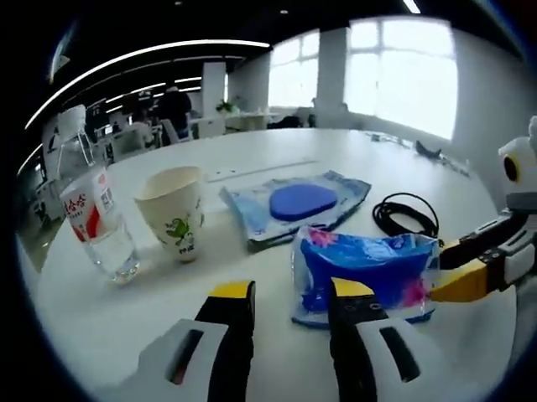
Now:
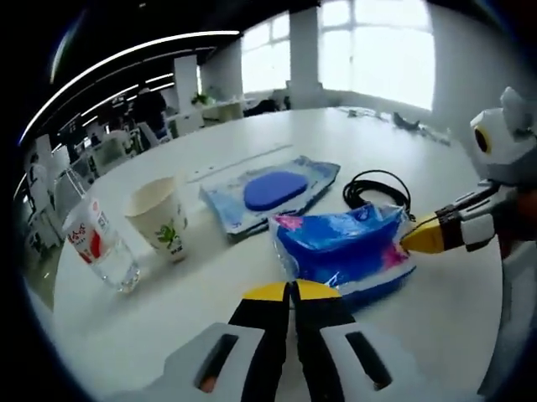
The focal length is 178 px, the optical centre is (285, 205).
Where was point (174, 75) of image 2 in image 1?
[202, 80]
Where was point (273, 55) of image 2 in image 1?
[301, 72]
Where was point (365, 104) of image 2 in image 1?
[387, 130]
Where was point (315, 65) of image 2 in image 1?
[342, 87]
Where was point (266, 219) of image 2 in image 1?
[294, 230]
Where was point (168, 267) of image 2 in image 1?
[174, 266]
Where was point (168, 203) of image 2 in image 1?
[188, 193]
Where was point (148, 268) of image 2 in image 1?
[151, 262]
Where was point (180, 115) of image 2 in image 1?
[204, 120]
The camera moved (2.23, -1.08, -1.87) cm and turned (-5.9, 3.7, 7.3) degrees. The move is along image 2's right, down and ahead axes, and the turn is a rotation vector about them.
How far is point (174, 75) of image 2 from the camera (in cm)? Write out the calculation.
In image 1: (202, 80)
Lens distortion: too large to triangulate
Estimated depth ≈ 335.9 cm
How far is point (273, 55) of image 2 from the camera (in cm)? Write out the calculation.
In image 1: (301, 72)
Lens distortion: too large to triangulate
Estimated depth ≈ 256.7 cm
